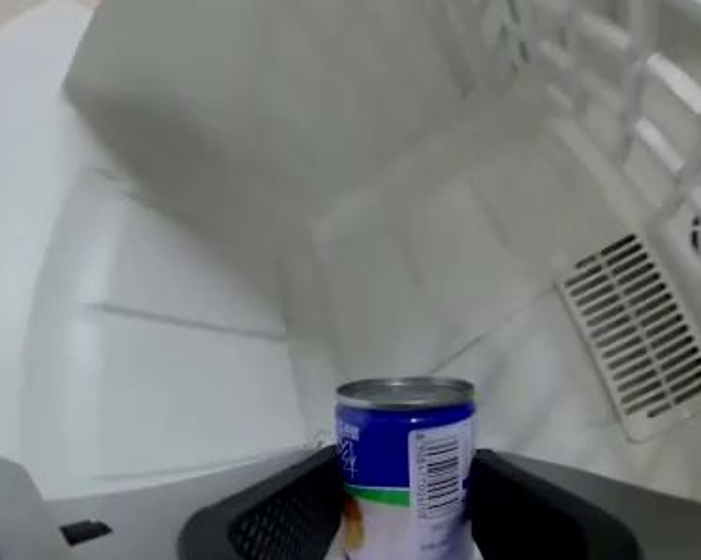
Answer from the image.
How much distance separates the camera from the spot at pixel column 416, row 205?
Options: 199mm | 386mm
199mm
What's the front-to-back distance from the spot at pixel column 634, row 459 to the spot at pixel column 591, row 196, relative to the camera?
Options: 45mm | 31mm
45mm
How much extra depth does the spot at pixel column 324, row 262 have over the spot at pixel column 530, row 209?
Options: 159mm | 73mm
73mm
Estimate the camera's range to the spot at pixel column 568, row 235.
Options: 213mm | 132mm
132mm
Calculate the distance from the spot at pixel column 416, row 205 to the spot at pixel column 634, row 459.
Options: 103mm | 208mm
208mm
